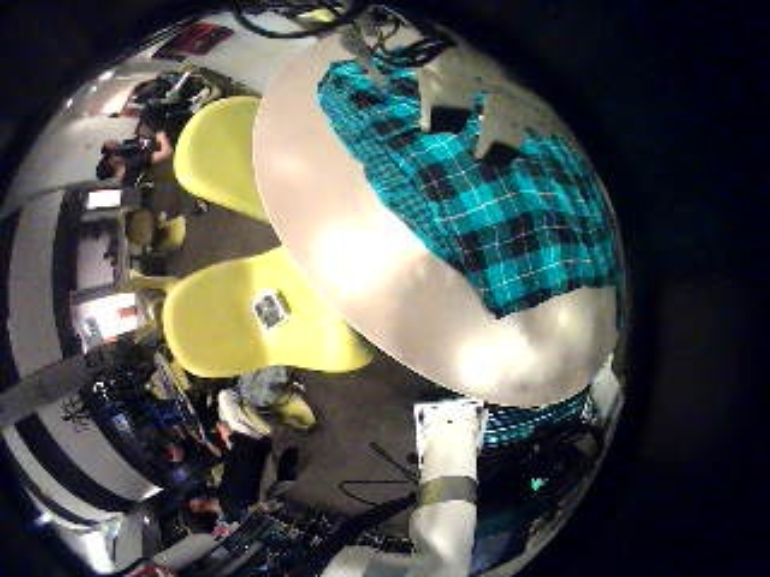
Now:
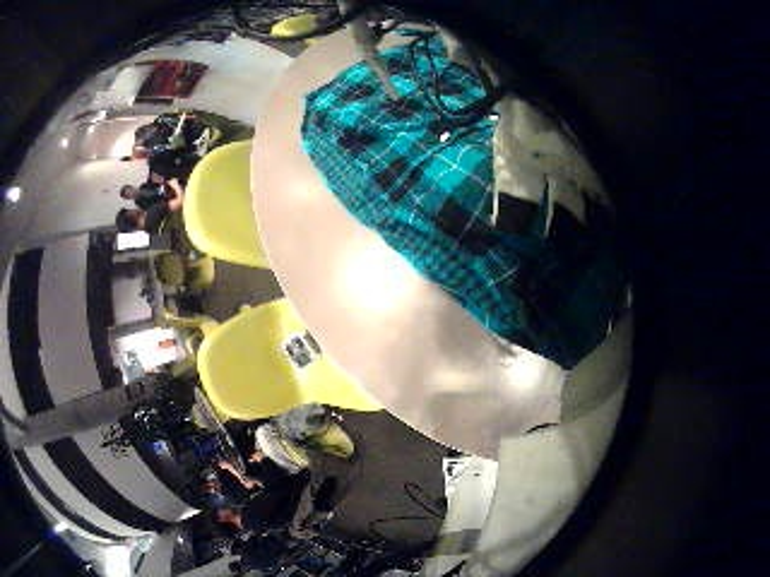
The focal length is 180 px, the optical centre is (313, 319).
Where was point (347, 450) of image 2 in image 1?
[308, 421]
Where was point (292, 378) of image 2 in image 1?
[259, 339]
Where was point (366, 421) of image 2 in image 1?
[328, 390]
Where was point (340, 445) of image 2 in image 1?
[301, 416]
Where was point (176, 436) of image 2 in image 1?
[136, 407]
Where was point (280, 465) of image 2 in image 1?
[242, 432]
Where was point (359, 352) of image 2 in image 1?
[342, 281]
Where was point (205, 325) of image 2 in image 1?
[171, 285]
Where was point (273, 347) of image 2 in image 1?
[241, 305]
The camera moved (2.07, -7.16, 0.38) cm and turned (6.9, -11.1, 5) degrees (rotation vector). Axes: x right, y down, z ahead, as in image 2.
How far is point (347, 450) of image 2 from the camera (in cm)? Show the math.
Same point in image 1: (308, 421)
Lens distortion: too large to triangulate
Depth by eye ≈ 129.1 cm
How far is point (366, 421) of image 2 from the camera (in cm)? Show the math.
Same point in image 1: (328, 390)
Lens distortion: too large to triangulate
Depth by eye ≈ 119.7 cm
